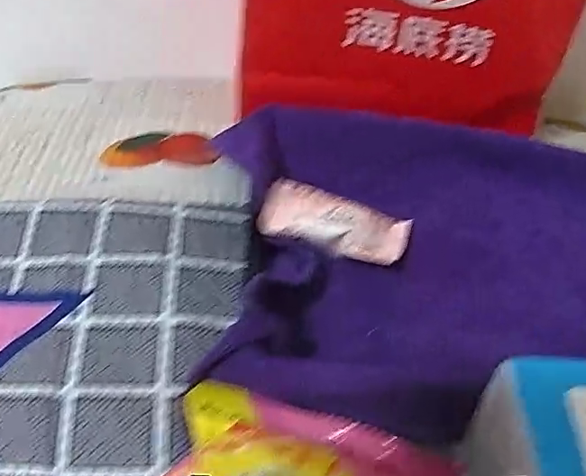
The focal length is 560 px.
Operator: If you stretched a string from pixel (10,99) straight to pixel (195,342), how long would it be?
Robot: About 31.1 centimeters
Operator: How far does the camera sit from pixel (182,218)?
Robot: About 31.0 centimeters
Operator: Depth reading at pixel (195,342)?
Robot: About 24.7 centimeters
Operator: Give the depth of pixel (10,99) relative to the camera.
Robot: About 41.9 centimeters
